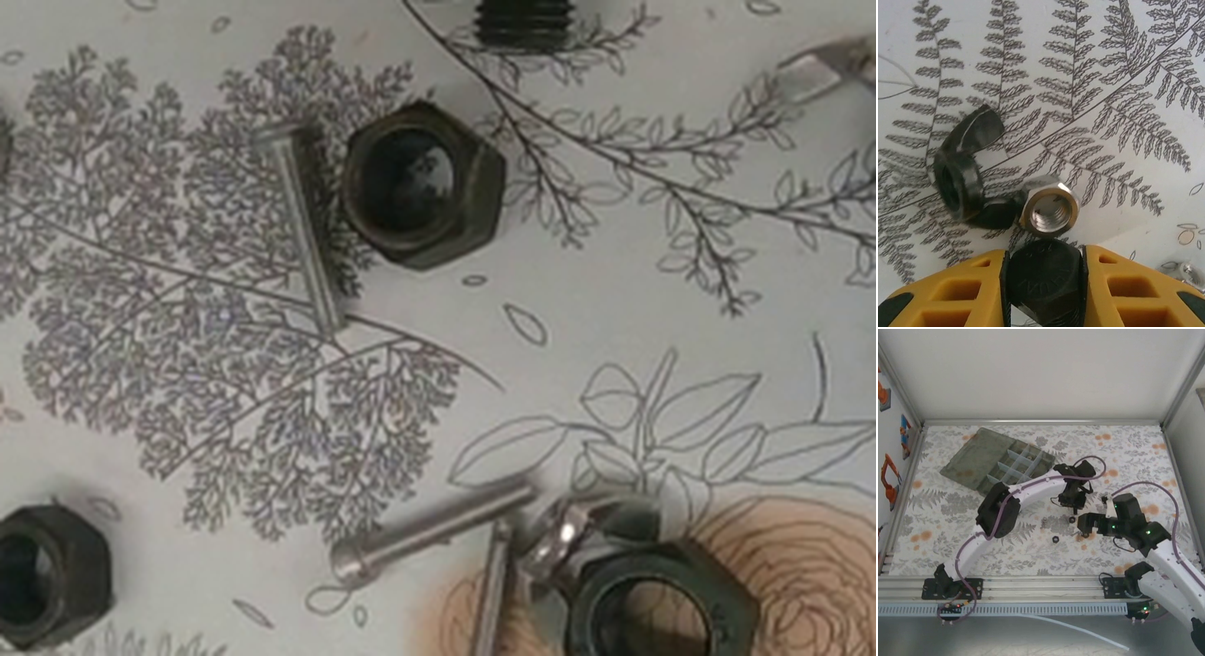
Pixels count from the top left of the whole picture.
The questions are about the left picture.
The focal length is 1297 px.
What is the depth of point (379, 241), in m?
0.203
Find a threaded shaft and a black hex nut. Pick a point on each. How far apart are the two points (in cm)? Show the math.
Threaded shaft: pixel (533, 14), depth ≈ 19.4 cm
Black hex nut: pixel (40, 572), depth ≈ 24.9 cm
Difference across the image ≈ 12.6 cm
Depth difference = 24.9 - 19.4 = 5.5 cm
Distance = √(difference across the image² + depth difference²) = √(12.6² + 5.5²) = 13.7 cm
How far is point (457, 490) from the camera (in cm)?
20.9
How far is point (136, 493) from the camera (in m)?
0.241
